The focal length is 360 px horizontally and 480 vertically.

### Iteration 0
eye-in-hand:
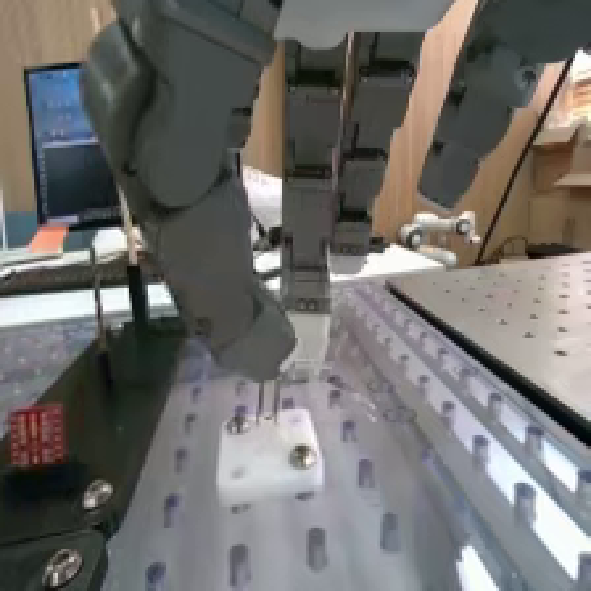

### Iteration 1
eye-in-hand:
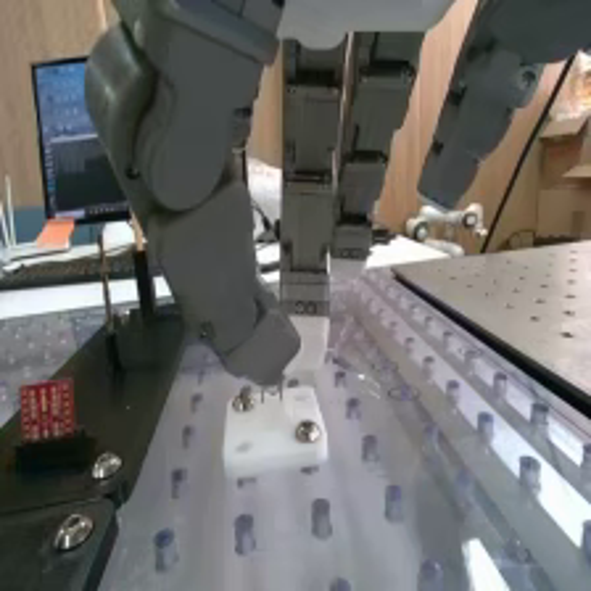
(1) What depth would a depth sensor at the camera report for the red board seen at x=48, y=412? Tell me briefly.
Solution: Looks like 0.140 m.
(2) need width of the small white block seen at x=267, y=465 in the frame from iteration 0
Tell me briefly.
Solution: About 0.038 m across.
